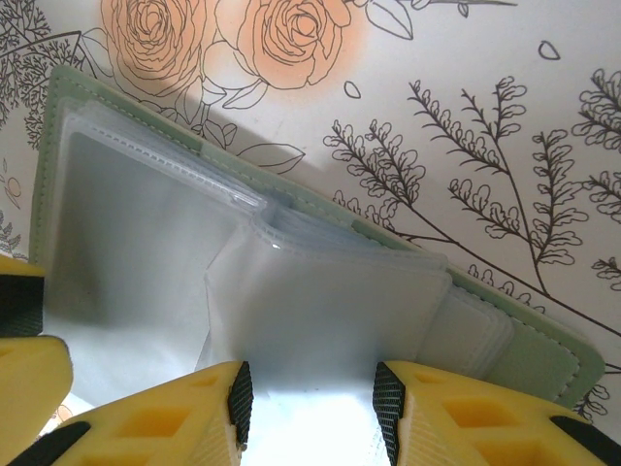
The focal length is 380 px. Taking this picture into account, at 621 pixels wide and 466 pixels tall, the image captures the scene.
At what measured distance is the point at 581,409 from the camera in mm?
80

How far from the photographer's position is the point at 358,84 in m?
0.083

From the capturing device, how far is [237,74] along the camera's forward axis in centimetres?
9.4

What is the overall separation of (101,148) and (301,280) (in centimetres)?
6.9

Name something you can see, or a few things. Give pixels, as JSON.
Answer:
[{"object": "loose clear sleeve", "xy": [320, 311]}]

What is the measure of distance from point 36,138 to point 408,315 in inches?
5.36

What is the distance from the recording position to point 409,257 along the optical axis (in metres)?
0.081

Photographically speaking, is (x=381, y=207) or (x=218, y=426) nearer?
(x=218, y=426)

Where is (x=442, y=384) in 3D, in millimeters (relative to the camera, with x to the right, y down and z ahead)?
(26, 30, 75)

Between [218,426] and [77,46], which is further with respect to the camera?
[77,46]

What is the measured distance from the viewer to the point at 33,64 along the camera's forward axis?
0.122m

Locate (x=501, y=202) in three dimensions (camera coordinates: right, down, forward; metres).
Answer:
(0.038, -0.006, 0.077)

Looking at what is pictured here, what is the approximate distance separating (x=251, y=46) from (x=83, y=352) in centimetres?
11.7

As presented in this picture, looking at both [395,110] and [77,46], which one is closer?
[395,110]

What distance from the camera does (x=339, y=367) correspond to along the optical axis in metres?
0.091

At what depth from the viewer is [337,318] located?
86 millimetres

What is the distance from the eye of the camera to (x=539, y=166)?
73 mm

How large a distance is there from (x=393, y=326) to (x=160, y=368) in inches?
3.16
